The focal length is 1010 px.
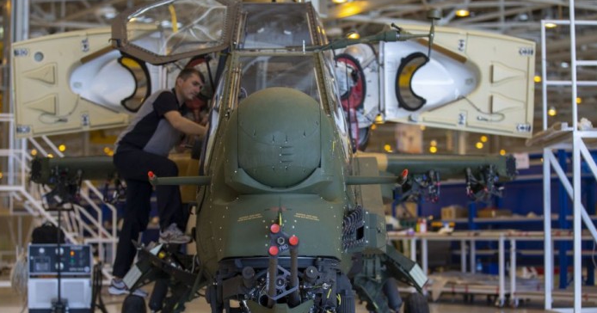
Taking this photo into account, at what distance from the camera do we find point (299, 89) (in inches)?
284

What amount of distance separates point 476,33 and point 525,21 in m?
19.9

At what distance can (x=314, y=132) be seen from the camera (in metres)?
5.86

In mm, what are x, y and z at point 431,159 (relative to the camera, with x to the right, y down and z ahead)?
(1294, 29, 9867)

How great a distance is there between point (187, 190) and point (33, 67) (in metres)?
3.17

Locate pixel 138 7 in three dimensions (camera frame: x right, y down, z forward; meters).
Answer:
(-1.33, -1.24, 8.39)

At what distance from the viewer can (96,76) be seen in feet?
34.8

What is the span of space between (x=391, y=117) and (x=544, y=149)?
2125mm

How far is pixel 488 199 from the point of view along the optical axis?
10283 mm

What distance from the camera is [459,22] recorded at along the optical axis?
96.9 feet

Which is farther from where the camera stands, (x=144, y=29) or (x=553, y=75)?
(x=553, y=75)

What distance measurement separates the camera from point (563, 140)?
10.7 m

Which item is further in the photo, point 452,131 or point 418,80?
point 452,131

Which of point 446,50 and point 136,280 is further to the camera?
point 446,50

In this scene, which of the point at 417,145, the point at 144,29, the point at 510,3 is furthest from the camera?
the point at 510,3

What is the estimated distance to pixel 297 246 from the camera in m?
5.38

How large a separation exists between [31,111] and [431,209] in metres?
13.1

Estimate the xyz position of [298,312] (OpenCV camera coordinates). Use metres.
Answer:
(0.00, 0.85, 5.50)

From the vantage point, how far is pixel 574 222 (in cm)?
978

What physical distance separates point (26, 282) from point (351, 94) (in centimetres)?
598

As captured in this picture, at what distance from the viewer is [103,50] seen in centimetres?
1054

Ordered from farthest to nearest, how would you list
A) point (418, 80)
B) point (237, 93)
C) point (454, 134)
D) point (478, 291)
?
point (454, 134), point (478, 291), point (418, 80), point (237, 93)

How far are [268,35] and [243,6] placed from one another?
415 mm
